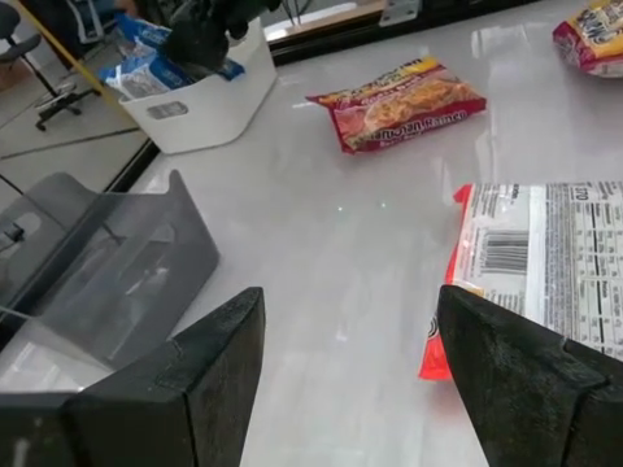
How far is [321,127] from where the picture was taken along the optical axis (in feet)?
1.520

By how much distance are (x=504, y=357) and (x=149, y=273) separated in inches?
10.06

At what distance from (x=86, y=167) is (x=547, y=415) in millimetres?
3279

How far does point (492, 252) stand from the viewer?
22.7cm

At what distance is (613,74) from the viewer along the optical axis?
12.54 inches

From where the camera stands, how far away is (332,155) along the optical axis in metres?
0.415

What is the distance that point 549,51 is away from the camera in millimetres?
411

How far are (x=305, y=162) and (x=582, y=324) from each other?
29.2cm

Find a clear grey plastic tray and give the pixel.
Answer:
(78, 280)

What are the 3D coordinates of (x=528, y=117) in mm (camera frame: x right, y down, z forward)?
(183, -98, 351)

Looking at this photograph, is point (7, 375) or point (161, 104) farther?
point (161, 104)

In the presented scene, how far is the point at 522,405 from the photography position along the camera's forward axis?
0.070m

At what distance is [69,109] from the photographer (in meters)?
4.151

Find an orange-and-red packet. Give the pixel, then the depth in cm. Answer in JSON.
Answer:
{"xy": [400, 100], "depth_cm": 37.2}

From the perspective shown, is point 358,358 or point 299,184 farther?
point 299,184

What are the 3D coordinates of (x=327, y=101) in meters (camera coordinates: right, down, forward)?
(0.016, -0.132, 0.423)

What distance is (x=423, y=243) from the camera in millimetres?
293

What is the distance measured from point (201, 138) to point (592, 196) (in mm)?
400

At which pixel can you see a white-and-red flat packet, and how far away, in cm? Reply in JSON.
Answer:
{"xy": [571, 280], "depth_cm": 20.1}

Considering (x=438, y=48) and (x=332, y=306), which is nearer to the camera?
(x=332, y=306)
